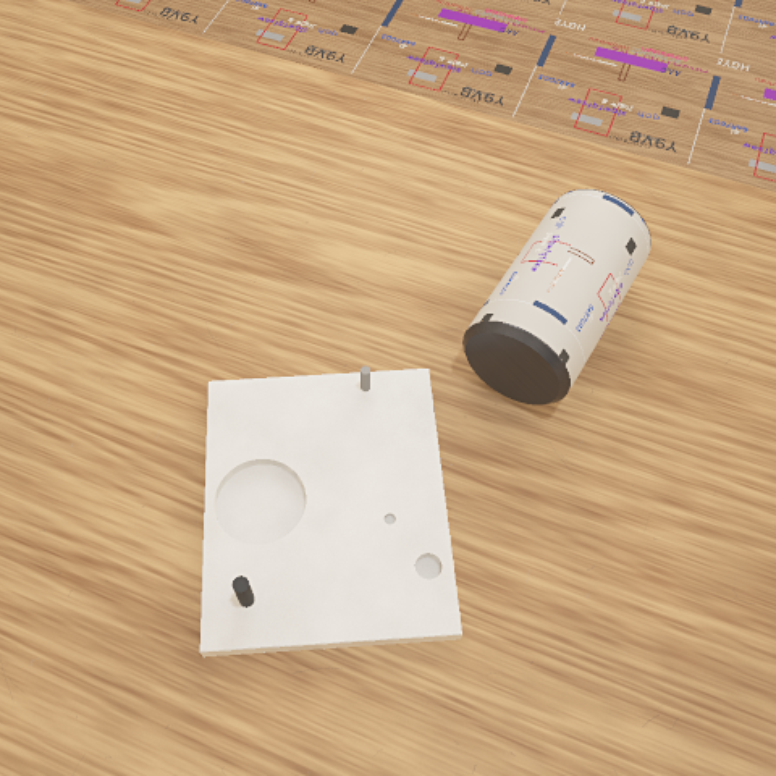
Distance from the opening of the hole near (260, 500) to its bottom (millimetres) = 7
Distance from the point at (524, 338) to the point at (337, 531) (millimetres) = 142
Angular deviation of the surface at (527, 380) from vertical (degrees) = 0
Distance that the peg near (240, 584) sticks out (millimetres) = 25
